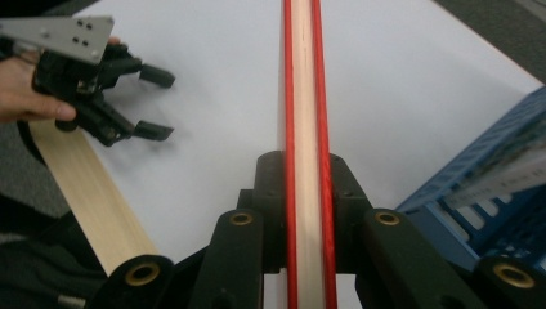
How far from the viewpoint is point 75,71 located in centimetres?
26.3

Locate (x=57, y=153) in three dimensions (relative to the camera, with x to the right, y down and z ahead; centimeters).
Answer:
(-28.7, -0.1, 37.0)

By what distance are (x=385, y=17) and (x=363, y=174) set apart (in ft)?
0.78

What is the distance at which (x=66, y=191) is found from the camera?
0.35 metres

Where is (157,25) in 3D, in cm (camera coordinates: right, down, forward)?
(-17.0, -19.2, 41.1)

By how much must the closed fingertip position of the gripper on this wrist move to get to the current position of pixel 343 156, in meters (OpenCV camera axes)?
(0.076, -0.004, 0.226)

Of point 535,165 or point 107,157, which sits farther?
point 107,157

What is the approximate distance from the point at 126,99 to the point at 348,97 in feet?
0.96

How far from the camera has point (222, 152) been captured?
34.6 centimetres

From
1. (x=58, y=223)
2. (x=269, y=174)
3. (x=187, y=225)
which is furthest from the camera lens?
(x=58, y=223)

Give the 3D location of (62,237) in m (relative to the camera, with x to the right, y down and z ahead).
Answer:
(-0.313, 0.124, 0.414)

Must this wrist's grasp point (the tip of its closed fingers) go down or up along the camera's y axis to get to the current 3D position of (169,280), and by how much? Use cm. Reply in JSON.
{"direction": "down", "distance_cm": 1.8}

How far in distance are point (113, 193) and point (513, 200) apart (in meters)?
0.47

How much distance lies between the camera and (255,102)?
364 mm

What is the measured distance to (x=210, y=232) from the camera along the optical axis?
317mm

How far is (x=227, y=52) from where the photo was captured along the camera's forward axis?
390 mm

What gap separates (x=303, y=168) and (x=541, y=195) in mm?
367

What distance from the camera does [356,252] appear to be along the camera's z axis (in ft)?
0.25

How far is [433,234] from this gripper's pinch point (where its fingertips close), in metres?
0.20

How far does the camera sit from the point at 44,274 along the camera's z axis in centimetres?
37.6

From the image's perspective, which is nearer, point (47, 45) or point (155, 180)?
point (47, 45)

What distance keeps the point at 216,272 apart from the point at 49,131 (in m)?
0.44

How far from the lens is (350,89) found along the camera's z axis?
1.204 feet

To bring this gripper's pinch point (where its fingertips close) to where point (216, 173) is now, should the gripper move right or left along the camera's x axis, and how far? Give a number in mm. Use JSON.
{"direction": "left", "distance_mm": 76}

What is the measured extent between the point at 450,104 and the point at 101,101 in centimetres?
41.2

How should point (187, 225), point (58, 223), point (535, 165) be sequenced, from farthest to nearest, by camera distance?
1. point (58, 223)
2. point (187, 225)
3. point (535, 165)

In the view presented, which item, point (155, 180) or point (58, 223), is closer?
point (155, 180)
